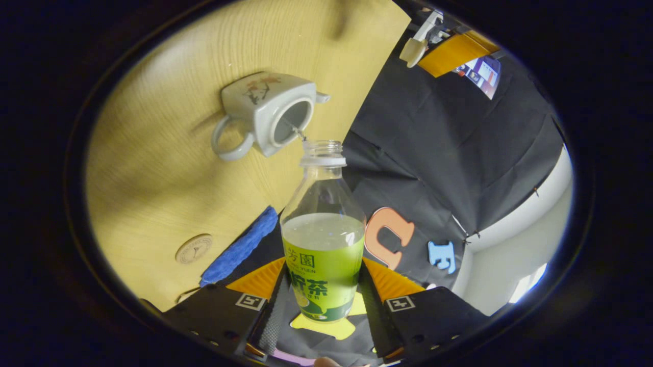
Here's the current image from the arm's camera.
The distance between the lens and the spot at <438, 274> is 739 millimeters.
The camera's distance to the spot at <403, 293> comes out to 72 millimeters.
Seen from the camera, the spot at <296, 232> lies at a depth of 98 millimeters.
